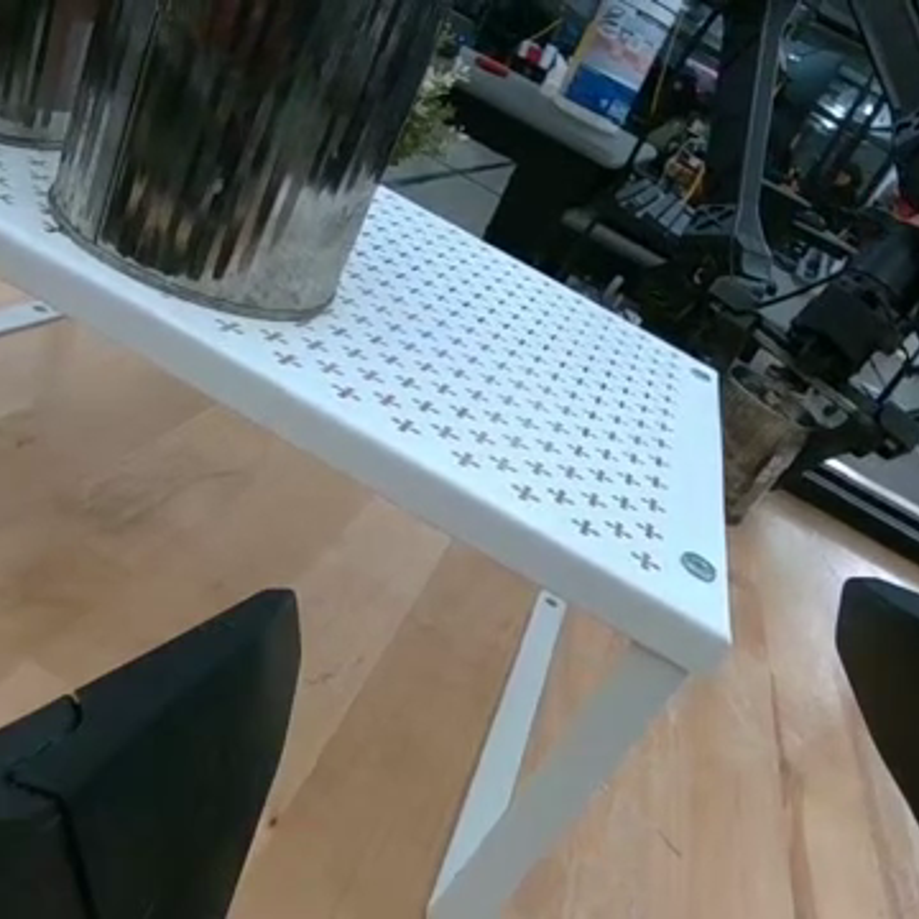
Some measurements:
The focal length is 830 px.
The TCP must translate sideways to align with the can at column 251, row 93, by 6 cm to the left.
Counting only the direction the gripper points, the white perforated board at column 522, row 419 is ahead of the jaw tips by 12 cm.
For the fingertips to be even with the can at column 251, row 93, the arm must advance 10 cm.
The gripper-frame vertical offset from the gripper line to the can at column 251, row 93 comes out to 7 cm up.
